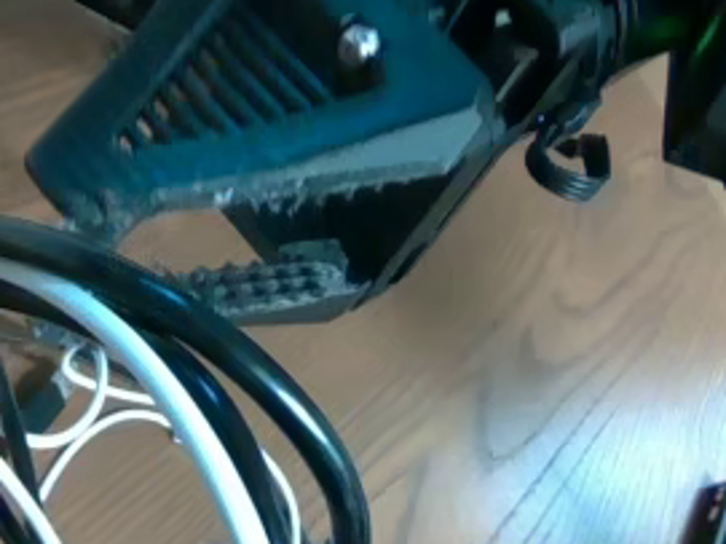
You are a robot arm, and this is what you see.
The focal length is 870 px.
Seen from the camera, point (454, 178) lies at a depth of 0.178 metres.
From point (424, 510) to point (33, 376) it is 0.229 metres.
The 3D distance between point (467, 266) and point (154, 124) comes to 0.453 metres.
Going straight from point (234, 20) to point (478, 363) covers 0.421 metres.
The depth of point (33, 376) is 0.337 metres.
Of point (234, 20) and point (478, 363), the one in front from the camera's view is point (234, 20).
